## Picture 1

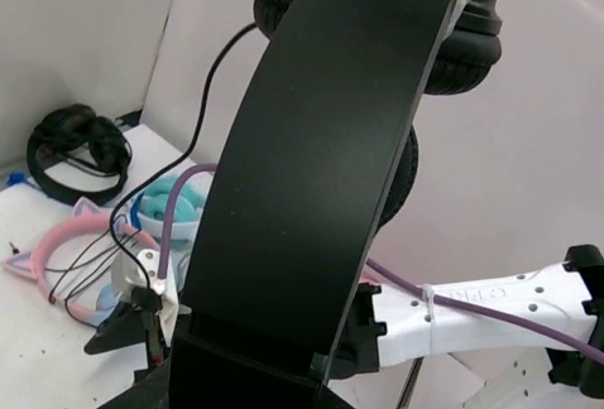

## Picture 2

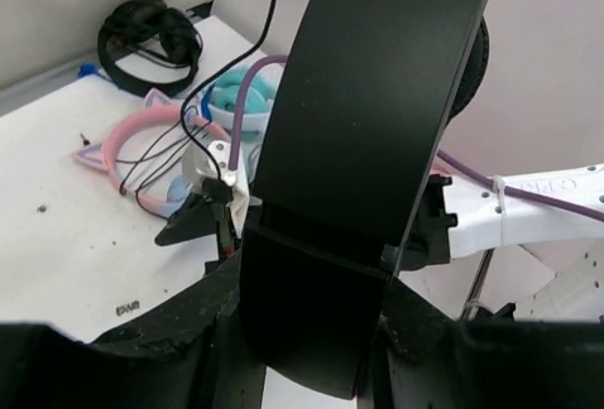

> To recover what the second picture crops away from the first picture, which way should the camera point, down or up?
Up
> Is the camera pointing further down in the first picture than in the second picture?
No
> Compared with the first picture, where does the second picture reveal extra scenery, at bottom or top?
Bottom
